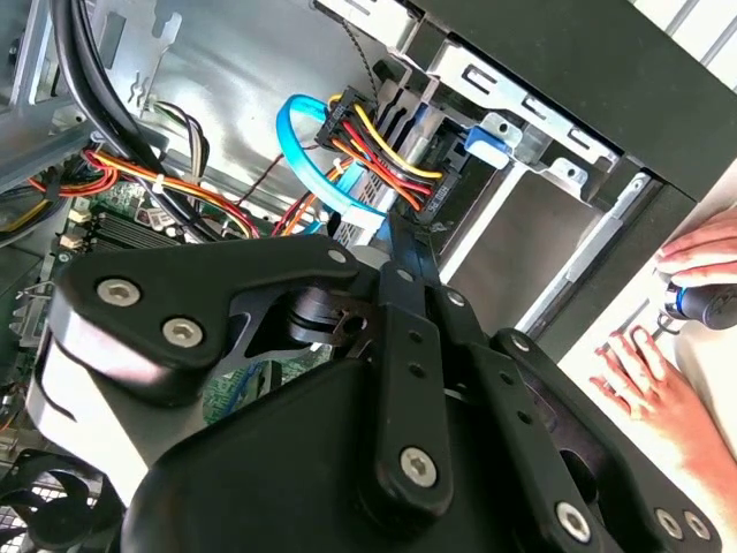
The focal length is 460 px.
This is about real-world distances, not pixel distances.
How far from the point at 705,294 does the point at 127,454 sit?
0.450 meters

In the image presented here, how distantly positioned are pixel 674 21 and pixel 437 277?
31.1 cm

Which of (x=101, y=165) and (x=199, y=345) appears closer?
(x=199, y=345)

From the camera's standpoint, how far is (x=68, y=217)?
288 millimetres

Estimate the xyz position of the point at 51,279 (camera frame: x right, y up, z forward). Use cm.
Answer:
(-22.4, -0.4, 31.9)

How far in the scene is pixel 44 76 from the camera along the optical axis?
0.197 meters

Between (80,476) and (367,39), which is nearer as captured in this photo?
(367,39)

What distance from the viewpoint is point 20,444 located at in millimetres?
349

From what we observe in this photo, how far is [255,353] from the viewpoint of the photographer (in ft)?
0.362

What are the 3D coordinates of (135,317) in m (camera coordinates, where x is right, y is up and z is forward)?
(-0.035, -0.007, 0.069)

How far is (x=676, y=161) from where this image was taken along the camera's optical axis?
6.63 inches

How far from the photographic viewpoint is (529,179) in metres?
0.276

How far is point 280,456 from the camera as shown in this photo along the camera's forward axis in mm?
64

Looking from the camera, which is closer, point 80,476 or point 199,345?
point 199,345

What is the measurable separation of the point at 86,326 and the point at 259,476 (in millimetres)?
33

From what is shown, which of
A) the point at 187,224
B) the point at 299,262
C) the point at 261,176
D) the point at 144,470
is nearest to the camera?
the point at 144,470

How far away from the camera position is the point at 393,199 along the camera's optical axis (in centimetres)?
18.9

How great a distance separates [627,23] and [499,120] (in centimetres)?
4.8

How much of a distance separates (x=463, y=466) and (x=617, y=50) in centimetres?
14.3

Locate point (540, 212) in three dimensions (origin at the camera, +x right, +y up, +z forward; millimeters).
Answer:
(97, 34, 254)

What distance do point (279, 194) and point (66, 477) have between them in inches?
10.32

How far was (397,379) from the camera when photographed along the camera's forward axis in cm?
7.8

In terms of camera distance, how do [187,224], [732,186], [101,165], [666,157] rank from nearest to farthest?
[666,157], [101,165], [187,224], [732,186]
